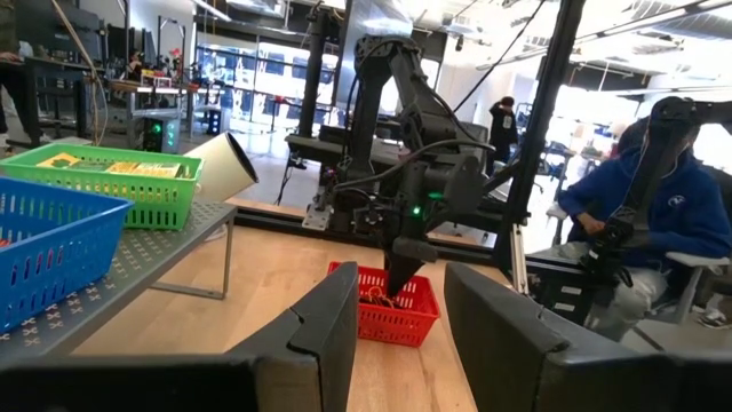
(1) Please tell me whether the surface at x=7, y=169 or the surface at x=483, y=60 is farther from the camera. Answer in JSON.
Solution: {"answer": "surface at x=483, y=60"}
(2) I want to know how far the surface at x=82, y=382 is from the camera. Give it in centimetres. Answer in JSON.
Solution: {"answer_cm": 3.5}
(3) Would the surface at x=610, y=58 be more than 1000 centimetres from the camera in this shot? Answer in JSON.
Solution: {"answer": false}
(4) Quick check: how far is the surface at x=32, y=56 from the surface at x=82, y=382, in centimetres? Answer in JSON.
Solution: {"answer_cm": 478.0}
(5) From where this photo was taken, how far away is the surface at x=32, y=56, in centimetres? Answer in JSON.
Solution: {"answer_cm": 339.3}
(6) For this image, determine the depth of the surface at x=129, y=169. Give it in centimetres. Answer in JSON.
Solution: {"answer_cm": 39.3}
(7) Give me the depth of the surface at x=367, y=374. Give it in centimetres. Answer in JSON.
Solution: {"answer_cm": 42.2}
